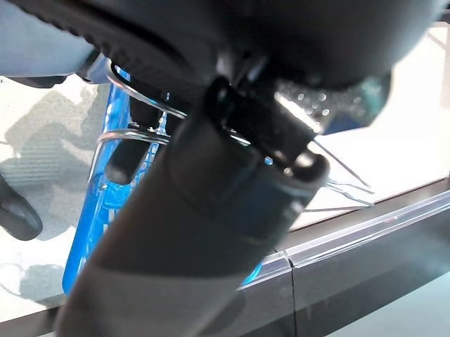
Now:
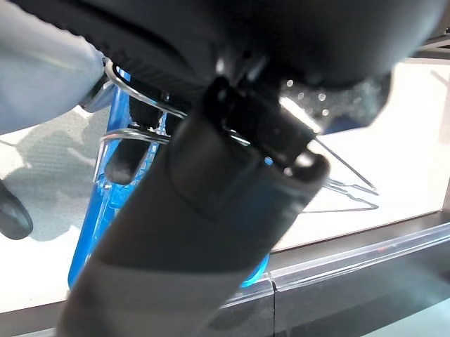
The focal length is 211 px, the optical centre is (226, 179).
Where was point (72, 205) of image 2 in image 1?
[77, 199]
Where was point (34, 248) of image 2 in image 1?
[41, 247]
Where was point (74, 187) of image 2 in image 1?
[77, 180]
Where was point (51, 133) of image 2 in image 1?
[47, 124]
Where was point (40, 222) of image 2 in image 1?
[45, 219]
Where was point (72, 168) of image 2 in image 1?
[72, 161]
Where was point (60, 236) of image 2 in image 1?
[68, 233]
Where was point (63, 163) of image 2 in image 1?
[63, 156]
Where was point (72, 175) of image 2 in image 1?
[74, 167]
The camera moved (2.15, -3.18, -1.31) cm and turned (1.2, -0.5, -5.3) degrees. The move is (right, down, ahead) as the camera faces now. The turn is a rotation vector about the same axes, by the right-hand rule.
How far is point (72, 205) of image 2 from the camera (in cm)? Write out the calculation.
Same point in image 1: (77, 199)
Lens distortion: small
With the camera's turn undone = (77, 199) rotated by (-1.2, 0.5, 5.3) degrees = (78, 190)
Parallax in y = 190 - 205 = -15 px
Pixels from centre = 190 - 179 = 11 px
Depth = (focal length * move down - pixels from centre * move ahead) / parallax = (211 * (-3.18) - 11 * (-1.31)) / (-15) = (-670.98 - (-14.41)) / (-15) = -656.57 / (-15) = 43.8 cm
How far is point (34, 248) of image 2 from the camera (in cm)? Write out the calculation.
Same point in image 1: (41, 247)
Lens distortion: small
With the camera's turn undone = (41, 247) rotated by (-1.2, 0.5, 5.3) degrees = (37, 234)
Parallax in y = 234 - 248 = -14 px
Pixels from centre = 234 - 179 = 55 px
Depth = (focal length * move down - pixels from centre * move ahead) / parallax = (211 * (-3.18) - 55 * (-1.31)) / (-14) = (-670.98 - (-72.05)) / (-14) = -598.93 / (-14) = 42.8 cm
